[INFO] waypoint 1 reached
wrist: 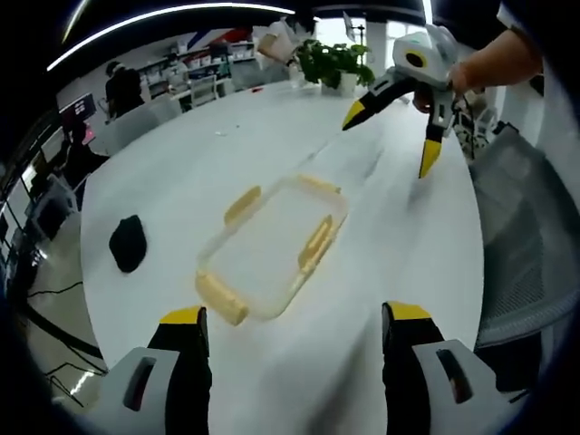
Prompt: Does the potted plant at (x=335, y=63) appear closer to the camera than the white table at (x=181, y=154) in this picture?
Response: no

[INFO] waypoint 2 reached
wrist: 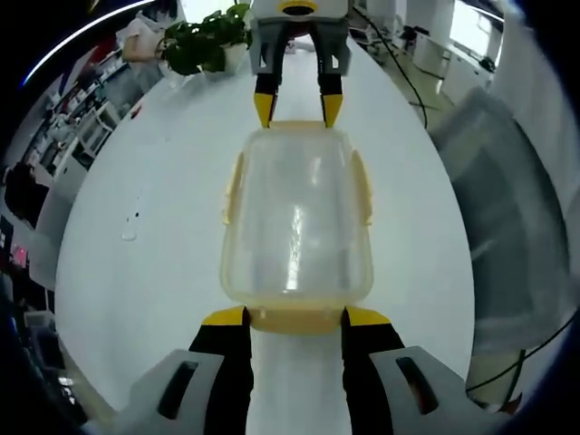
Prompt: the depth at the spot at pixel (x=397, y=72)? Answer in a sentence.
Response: The depth is 2014 mm.

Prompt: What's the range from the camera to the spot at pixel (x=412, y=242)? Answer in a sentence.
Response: I'd estimate 224 mm.

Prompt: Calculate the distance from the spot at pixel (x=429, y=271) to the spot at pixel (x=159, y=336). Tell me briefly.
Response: 392 mm or so.

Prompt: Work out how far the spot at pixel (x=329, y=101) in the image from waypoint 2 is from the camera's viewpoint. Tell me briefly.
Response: 170 mm, roughly.

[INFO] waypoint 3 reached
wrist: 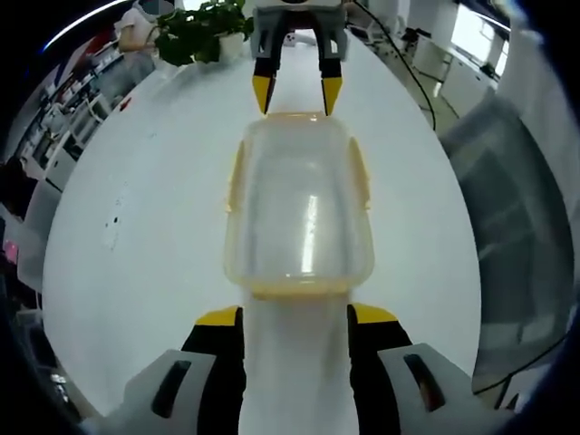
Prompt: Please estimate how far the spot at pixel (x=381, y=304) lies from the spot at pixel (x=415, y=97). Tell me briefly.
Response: roughly 2675 mm

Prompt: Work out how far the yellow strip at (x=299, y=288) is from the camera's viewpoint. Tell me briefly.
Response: About 186 mm from the camera.

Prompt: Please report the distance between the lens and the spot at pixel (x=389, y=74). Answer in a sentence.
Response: That's 399 mm.

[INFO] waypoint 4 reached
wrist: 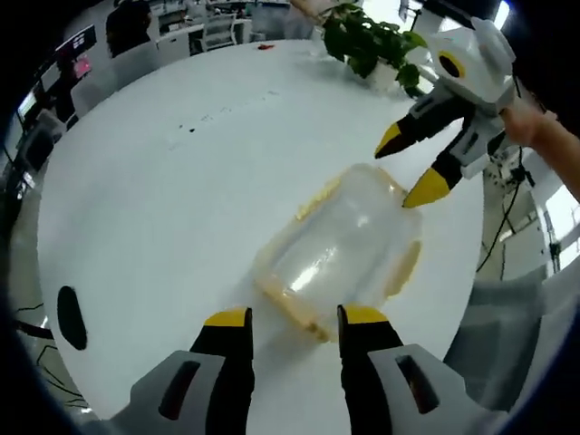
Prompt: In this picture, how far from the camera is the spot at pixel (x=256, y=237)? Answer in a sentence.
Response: The spot at pixel (x=256, y=237) sits about 223 mm away.

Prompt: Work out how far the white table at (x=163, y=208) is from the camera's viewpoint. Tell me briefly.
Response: 217 mm from the camera.

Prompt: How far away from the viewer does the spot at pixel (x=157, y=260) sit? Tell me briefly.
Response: About 186 mm.

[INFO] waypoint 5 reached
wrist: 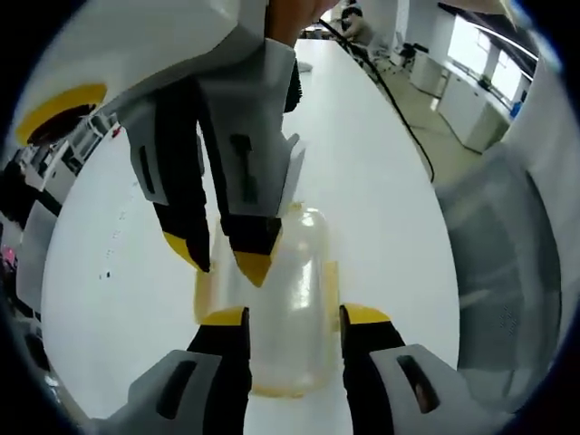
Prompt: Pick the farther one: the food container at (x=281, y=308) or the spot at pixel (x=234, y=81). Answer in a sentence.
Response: It would be the food container at (x=281, y=308).

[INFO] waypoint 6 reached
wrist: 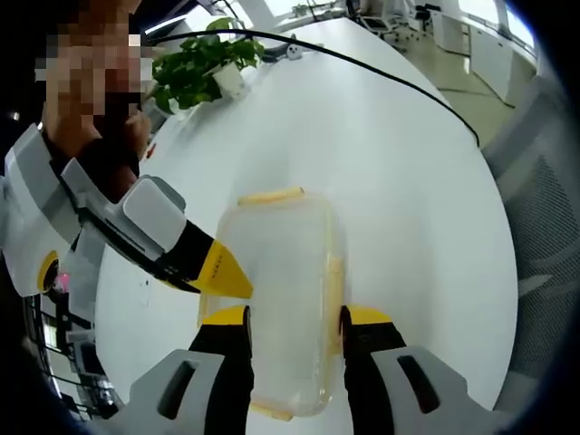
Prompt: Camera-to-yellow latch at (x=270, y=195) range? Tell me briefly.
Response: Close to 254 mm.

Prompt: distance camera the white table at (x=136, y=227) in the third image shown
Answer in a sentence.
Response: I'd say 222 mm.

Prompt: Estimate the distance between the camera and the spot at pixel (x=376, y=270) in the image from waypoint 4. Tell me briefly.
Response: Looks like 227 mm.

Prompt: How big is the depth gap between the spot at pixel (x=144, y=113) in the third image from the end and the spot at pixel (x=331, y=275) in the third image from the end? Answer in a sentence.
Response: I'd say 89 mm.

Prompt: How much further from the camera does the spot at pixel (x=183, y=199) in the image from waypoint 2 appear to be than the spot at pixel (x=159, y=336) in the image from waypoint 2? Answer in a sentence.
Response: I'd say 97 mm.

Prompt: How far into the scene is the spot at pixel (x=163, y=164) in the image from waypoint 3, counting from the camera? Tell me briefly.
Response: 270 mm, roughly.

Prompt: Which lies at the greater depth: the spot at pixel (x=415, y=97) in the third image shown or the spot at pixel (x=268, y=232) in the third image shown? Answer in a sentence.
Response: The more distant is the spot at pixel (x=415, y=97) in the third image shown.

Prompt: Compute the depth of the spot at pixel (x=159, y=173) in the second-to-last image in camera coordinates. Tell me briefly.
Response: Roughly 75 mm from the viewpoint.

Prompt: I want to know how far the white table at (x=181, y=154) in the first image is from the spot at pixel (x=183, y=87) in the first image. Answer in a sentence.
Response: It comes to 3871 mm.

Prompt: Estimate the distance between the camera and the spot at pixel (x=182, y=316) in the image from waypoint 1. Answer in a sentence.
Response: The depth is 81 mm.

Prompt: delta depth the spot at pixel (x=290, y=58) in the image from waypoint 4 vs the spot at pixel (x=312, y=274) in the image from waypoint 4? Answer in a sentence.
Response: The spot at pixel (x=290, y=58) in the image from waypoint 4 is farther by 330 mm.

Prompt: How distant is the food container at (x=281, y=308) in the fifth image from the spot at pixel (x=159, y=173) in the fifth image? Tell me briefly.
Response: Close to 189 mm.

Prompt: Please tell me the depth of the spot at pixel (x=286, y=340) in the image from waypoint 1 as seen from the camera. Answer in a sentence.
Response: That's 137 mm.

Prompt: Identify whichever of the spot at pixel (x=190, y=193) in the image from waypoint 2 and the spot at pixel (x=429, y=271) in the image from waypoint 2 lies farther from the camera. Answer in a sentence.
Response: The farther one is the spot at pixel (x=190, y=193) in the image from waypoint 2.

